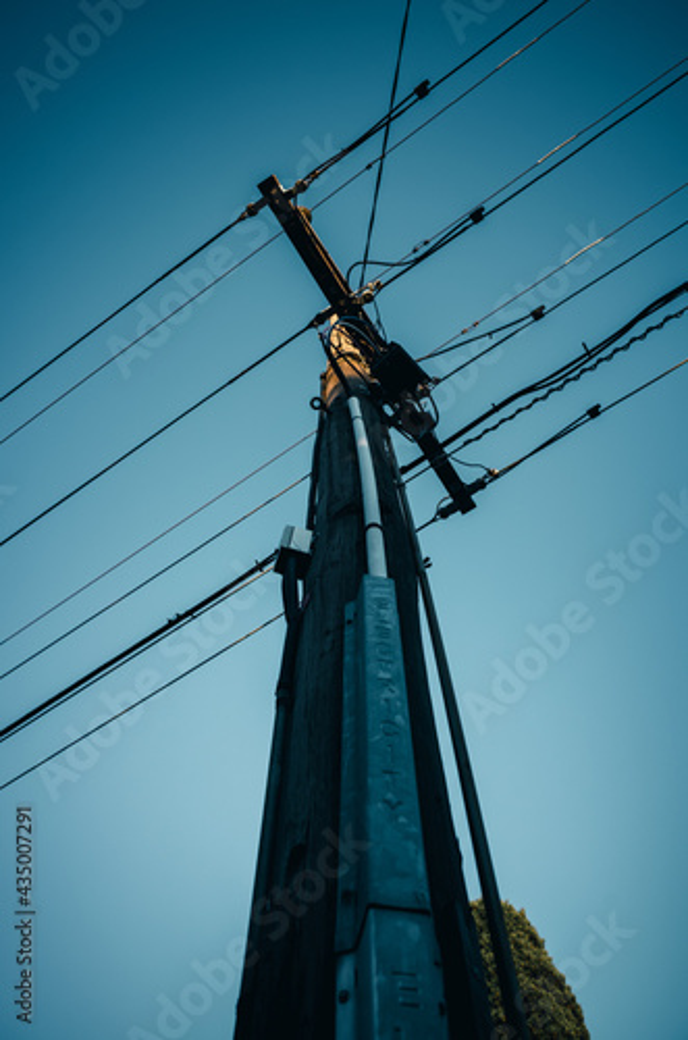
1. From point (350, 302), how far is the pole crossarm at (366, 342), in m?
about 0.61 meters
2. which is deeper point (375, 776) or point (350, 302)
point (350, 302)
3. how far apart point (375, 776) and point (393, 770)
Measure in m.
about 0.04 meters
